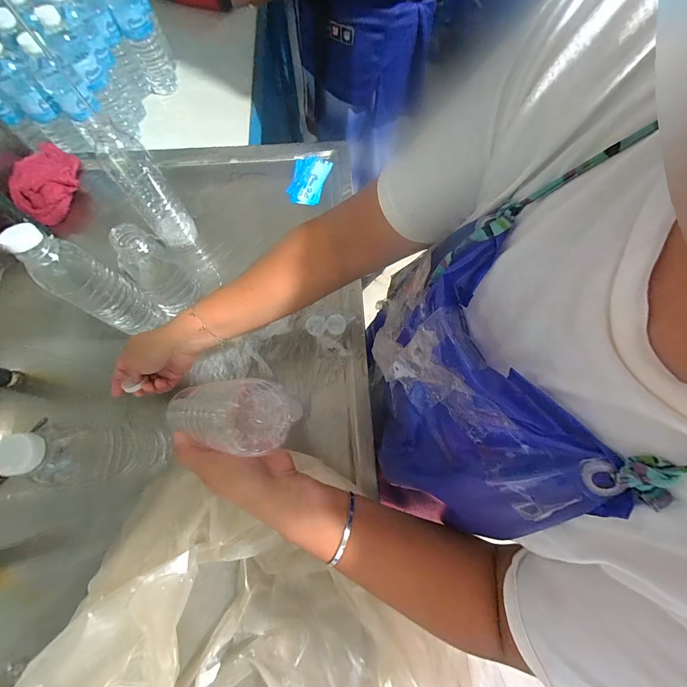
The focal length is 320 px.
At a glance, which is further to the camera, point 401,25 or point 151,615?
point 401,25

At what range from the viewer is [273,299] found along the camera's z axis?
0.362 metres

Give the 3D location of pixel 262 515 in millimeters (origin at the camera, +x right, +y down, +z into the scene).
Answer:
(-66, 140, 257)

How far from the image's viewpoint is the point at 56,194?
1.786 ft

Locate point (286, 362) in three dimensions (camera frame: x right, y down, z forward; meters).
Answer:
(-0.088, 0.029, 0.482)

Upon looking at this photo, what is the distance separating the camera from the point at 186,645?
1.232ft

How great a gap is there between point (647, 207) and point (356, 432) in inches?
15.09

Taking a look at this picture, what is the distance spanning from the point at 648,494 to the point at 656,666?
0.276 ft

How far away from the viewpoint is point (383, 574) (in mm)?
254

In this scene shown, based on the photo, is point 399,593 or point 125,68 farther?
point 125,68

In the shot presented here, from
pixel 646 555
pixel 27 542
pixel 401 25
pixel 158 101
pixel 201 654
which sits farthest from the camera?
pixel 158 101

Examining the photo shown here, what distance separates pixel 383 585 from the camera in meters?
0.254

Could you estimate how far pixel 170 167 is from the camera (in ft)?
1.963

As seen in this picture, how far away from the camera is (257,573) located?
398 mm

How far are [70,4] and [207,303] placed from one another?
0.614m

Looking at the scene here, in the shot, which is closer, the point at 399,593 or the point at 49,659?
the point at 399,593

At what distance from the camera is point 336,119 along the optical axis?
0.736 m

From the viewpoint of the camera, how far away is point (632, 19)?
14.2cm

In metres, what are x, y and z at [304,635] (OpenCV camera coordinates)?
(-0.045, 0.339, 0.365)

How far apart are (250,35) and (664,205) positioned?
3.502ft

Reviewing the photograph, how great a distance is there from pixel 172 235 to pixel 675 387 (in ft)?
1.948

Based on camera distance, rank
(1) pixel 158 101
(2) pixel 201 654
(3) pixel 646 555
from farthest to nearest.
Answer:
(1) pixel 158 101 > (2) pixel 201 654 > (3) pixel 646 555

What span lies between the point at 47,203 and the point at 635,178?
76.8 cm
